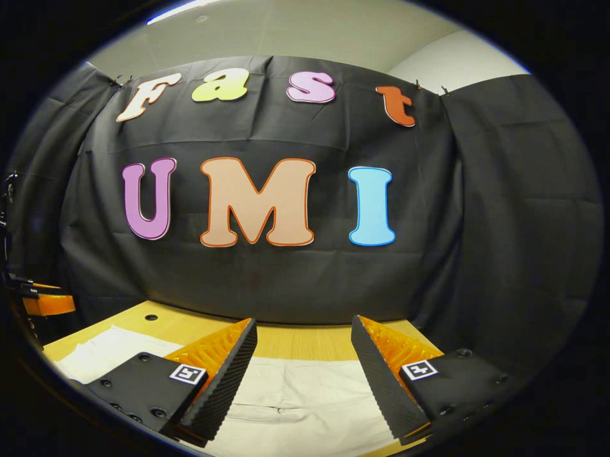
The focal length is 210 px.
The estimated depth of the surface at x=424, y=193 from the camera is 649mm.
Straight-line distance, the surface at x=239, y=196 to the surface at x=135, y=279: 565mm.
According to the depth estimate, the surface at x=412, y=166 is 651mm from the camera.
